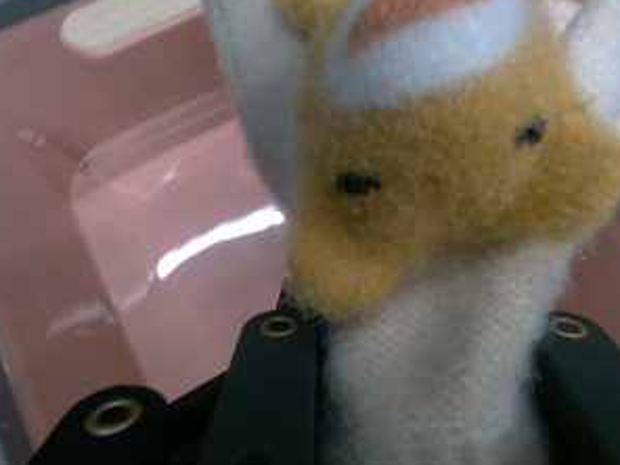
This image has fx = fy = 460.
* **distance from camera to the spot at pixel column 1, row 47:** 0.177 m.
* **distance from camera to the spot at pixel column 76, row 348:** 0.180 m.
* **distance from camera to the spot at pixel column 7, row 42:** 0.177 m.
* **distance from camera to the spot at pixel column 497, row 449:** 0.068 m.
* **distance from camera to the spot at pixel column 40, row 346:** 0.160 m.
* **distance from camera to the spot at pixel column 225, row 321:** 0.220 m.
